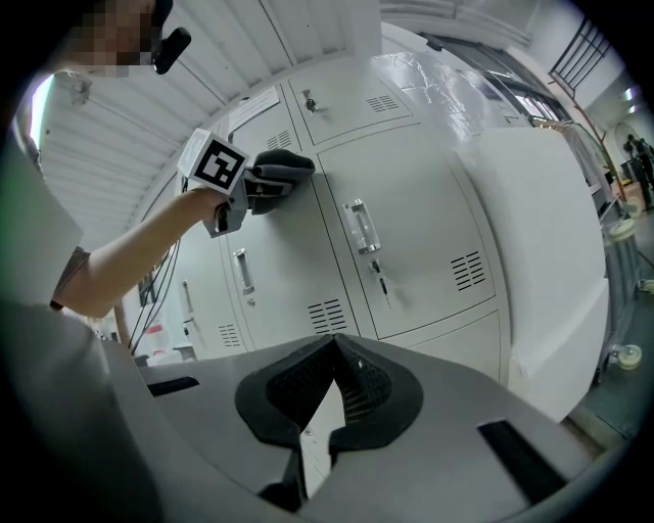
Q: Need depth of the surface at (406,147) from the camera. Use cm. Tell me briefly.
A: Looks like 27.1 centimeters.
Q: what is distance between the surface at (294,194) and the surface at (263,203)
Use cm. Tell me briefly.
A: They're about 7.6 centimeters apart.
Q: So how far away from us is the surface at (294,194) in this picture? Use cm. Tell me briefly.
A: About 31.9 centimeters from the camera.
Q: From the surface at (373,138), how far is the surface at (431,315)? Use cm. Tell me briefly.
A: Somewhere around 38.7 centimeters.
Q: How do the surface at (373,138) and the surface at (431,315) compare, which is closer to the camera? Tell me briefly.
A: The closer one is the surface at (431,315).
